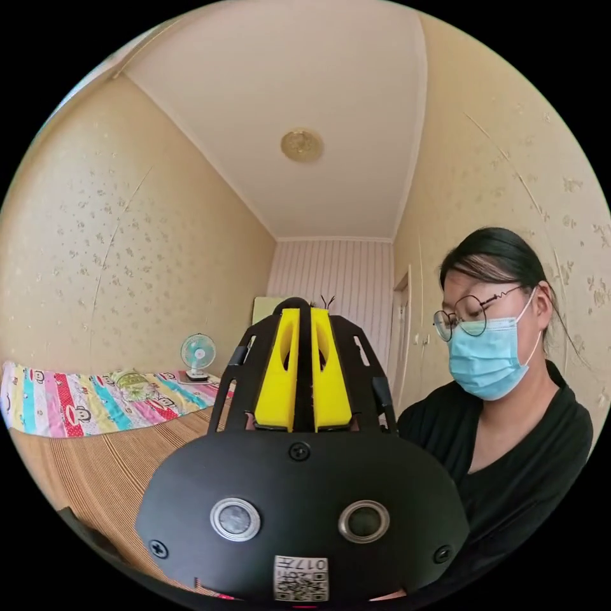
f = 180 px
Prompt: How far off is the surface at (207, 217) from whoever took this picture? Answer in metres. Roughly is fine. Return JSON.
Response: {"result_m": 2.0}

Prompt: Work out how far the surface at (167, 395) is from the surface at (171, 219). Answer in metres. Roughly is fine. Return JSON.
Response: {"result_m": 1.9}

Prompt: For my depth test, please say which of the surface at (171, 219) and the surface at (167, 395) is the farther object. Return JSON.
Response: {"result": "surface at (171, 219)"}

Prompt: Please tell me the depth of the surface at (169, 407) as seen from the camera. Answer in metres. Roughly is fine. Return JSON.
Response: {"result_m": 1.0}

